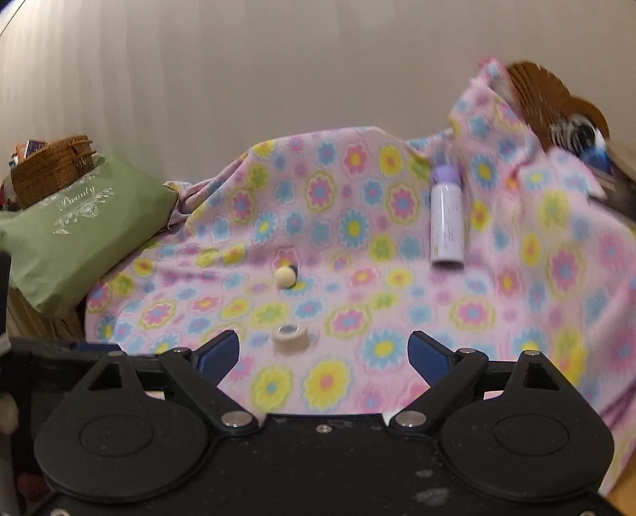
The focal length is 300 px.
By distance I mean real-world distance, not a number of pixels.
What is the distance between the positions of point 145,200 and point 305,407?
1.966 ft

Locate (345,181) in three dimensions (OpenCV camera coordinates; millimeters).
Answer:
(38, -162, 575)

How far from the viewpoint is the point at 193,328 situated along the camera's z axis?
0.430m

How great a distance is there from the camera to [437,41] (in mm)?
488

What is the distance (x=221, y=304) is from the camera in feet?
1.628

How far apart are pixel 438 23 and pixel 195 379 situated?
0.751m

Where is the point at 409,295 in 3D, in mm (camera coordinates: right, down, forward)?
(130, 52, 452)

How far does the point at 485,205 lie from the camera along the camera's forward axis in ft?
1.587

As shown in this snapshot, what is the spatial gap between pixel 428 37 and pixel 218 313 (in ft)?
2.333

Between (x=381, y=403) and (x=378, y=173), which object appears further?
(x=378, y=173)

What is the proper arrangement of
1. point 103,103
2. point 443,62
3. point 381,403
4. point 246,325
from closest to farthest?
point 381,403 → point 246,325 → point 443,62 → point 103,103

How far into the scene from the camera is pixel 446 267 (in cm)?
50.9

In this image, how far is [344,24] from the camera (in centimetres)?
50.2

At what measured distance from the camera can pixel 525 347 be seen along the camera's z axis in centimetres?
28.6

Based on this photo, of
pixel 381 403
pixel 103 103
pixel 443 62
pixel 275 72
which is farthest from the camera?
pixel 103 103

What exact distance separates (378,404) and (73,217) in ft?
2.139

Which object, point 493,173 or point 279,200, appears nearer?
point 493,173

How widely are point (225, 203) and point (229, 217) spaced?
0.035 meters

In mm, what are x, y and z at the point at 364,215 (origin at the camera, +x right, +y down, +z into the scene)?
(75, -92, 571)

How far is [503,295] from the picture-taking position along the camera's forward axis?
0.391 metres

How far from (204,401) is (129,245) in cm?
64.7

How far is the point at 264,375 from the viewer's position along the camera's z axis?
325mm

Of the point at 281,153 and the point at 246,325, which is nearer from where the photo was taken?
the point at 246,325
